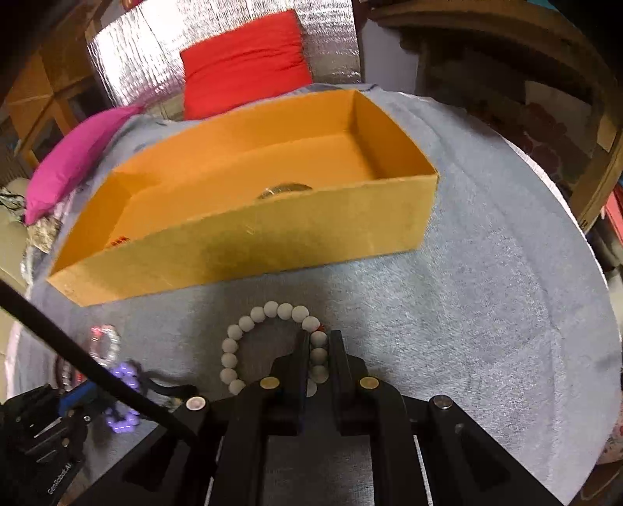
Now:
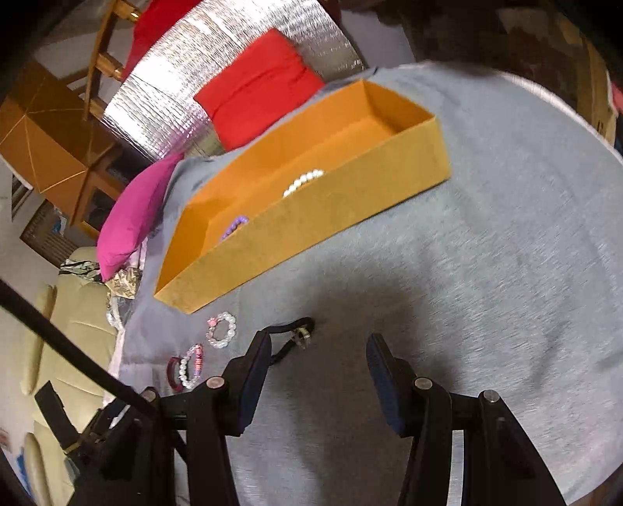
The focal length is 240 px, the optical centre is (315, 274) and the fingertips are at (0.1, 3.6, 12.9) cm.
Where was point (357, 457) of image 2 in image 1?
out of view
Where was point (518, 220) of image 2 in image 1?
[482, 333]
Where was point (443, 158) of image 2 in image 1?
[421, 226]
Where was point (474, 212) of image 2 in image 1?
[432, 307]
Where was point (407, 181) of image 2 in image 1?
[365, 238]
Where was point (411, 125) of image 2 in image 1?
[402, 174]
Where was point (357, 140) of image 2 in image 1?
[321, 153]
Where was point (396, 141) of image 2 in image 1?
[376, 186]
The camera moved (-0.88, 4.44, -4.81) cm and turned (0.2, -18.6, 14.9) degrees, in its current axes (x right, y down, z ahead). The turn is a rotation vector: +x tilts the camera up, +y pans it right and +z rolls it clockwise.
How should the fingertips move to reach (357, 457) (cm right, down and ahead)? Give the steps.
In image 1: out of view, so can't triangulate
Depth by eye ≈ 11.9 cm
Right of the camera ≈ 2.7 cm
Down from the camera ≈ 11.7 cm
Offset = (right, down, depth) - fingertips = (2.7, 11.7, 11.9) - (0.1, 3.6, 12.9) = (2.6, 8.1, -1.0) cm
Between the fingers? no
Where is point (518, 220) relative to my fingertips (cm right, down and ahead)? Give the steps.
In image 1: (482, 333)
Lens distortion: too large to triangulate
Depth by eye ≈ 12.6 cm
Right of the camera ≈ 14.9 cm
Down from the camera ≈ -4.0 cm
Offset = (right, down, depth) - fingertips = (14.9, -4.0, 12.6) - (0.1, 3.6, 12.9) = (14.8, -7.6, -0.3) cm
Between the fingers? no
